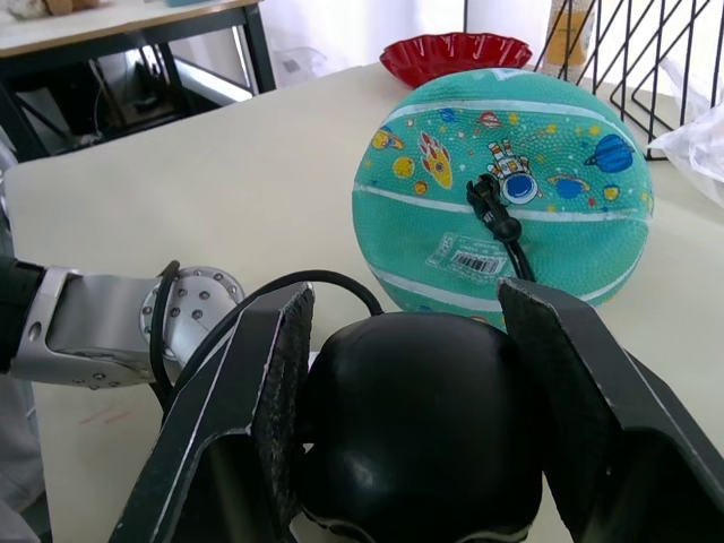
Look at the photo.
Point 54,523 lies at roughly 235 mm from the camera.
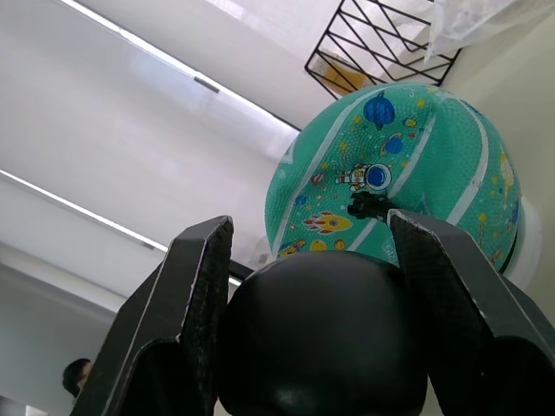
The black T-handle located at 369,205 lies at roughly 256 mm from the camera.
